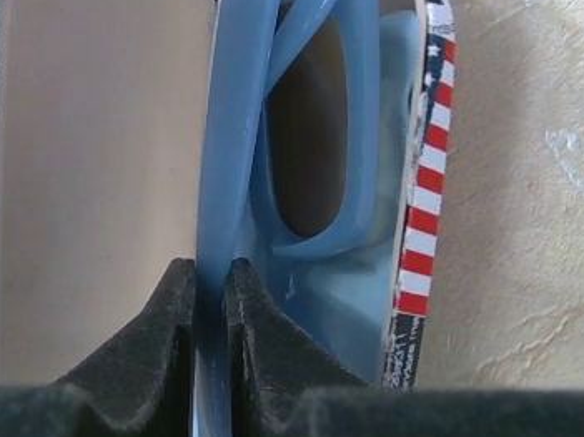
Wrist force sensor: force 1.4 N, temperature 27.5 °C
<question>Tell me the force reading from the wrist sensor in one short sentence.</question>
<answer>The wrist sensor reads a force of 1.4 N.</answer>
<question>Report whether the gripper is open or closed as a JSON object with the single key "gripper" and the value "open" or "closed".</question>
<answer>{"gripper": "closed"}</answer>
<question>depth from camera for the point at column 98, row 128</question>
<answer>~128 millimetres</answer>
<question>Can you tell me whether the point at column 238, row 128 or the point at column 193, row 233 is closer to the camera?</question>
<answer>The point at column 238, row 128</answer>
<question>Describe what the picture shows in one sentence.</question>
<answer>A dark gripper is at a blue plastic-looking object with a rounded opening, next to a strip with red and white stripes and white stars on dark blue, over a beige surface.</answer>
